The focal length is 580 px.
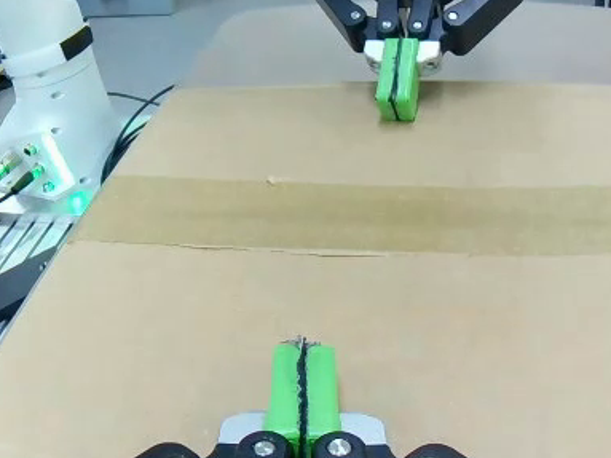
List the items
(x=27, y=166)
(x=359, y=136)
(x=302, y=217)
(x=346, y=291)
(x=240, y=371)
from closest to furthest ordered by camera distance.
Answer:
(x=240, y=371) < (x=346, y=291) < (x=302, y=217) < (x=359, y=136) < (x=27, y=166)

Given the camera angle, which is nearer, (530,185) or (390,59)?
(530,185)

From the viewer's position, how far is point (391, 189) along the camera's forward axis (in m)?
0.24

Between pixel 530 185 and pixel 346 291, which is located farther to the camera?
pixel 530 185

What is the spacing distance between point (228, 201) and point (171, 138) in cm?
7.3

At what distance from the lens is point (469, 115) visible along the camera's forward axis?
277 millimetres

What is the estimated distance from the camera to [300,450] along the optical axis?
114mm

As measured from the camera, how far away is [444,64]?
0.56m

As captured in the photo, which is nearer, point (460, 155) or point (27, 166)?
point (460, 155)

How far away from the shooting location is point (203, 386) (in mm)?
166

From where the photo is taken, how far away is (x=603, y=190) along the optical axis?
0.22 m

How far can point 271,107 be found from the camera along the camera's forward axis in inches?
12.03

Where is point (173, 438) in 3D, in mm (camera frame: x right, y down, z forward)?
(-36, 59, 152)

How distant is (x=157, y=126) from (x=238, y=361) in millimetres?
174

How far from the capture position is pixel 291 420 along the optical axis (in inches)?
4.64

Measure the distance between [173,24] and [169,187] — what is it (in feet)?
11.54

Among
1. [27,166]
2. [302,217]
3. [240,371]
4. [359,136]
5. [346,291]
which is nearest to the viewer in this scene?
[240,371]

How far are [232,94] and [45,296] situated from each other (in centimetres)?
16.7

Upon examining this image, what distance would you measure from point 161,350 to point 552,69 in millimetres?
510

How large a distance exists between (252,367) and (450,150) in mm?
141

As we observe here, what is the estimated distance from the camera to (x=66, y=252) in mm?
222

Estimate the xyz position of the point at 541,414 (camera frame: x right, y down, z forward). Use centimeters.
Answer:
(6.5, 5.1, 14.5)

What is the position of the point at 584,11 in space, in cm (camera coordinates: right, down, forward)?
(37.3, -28.4, 67.0)
